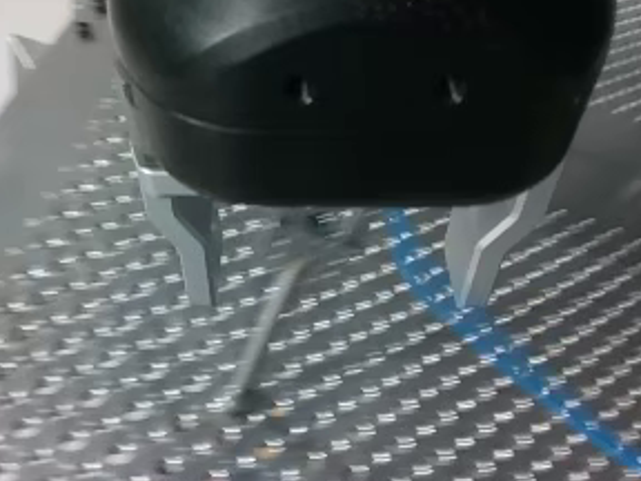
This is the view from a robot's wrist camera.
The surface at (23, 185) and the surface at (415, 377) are 22 cm apart.
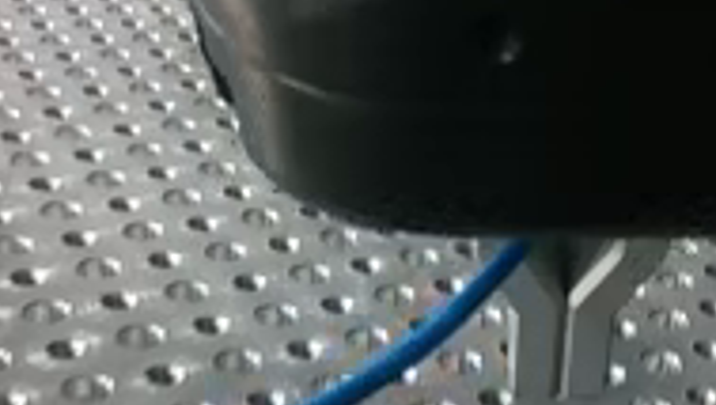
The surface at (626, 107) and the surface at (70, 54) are 31 cm apart.
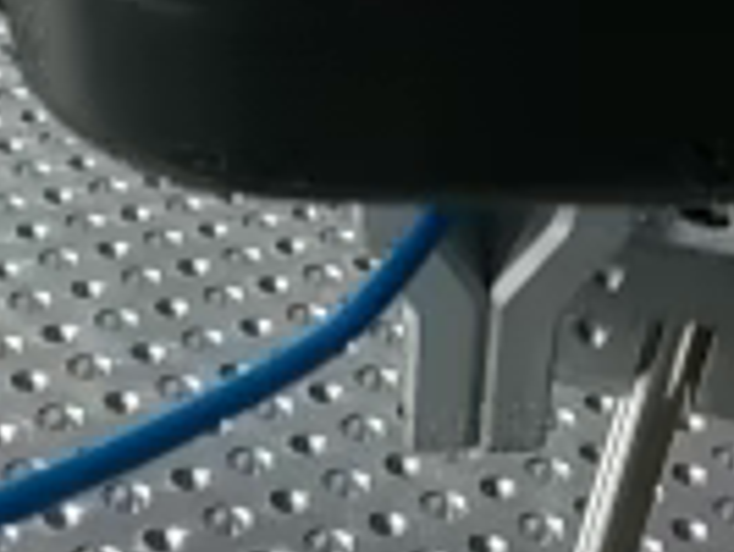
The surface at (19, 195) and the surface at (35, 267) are 4 cm apart.
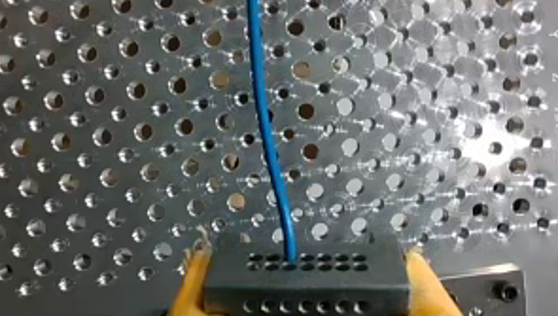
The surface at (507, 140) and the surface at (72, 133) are 21 cm apart.
